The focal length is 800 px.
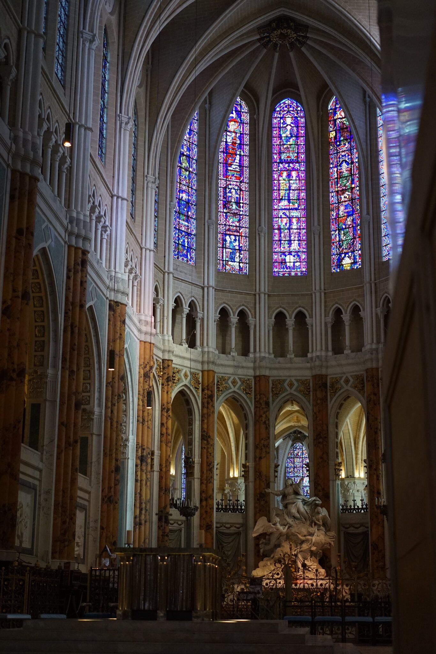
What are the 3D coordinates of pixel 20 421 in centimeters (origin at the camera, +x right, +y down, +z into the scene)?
(-333, 158, 1345)

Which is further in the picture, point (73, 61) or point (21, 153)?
point (73, 61)

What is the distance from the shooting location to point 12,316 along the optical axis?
13.5 meters

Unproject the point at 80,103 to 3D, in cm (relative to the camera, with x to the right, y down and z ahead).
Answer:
(-323, -525, 1878)

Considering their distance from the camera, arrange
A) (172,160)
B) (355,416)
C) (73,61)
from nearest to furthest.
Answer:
(73,61) < (172,160) < (355,416)

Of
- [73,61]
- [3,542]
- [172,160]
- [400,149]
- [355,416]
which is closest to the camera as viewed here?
[400,149]

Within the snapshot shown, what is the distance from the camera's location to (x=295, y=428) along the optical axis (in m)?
38.4

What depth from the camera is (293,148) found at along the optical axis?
30.8 metres

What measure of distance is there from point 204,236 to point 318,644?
21993 millimetres

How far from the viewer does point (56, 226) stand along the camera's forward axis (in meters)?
17.0

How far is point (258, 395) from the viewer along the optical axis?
28.0 meters

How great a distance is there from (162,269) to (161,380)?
12.6 ft

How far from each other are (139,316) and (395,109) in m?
22.8

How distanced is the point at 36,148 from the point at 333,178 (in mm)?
17379

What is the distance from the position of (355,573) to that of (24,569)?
6754 millimetres

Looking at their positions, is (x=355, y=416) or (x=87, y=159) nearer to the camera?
(x=87, y=159)

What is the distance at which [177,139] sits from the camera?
94.0 feet

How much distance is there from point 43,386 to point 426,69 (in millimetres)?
15603

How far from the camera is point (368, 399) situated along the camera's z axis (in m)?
26.4

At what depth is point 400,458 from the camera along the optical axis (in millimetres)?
2289

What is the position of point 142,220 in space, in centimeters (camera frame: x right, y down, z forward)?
(-243, -343, 2577)

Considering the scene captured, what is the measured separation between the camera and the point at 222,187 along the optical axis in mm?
30172

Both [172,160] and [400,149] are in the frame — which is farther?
[172,160]
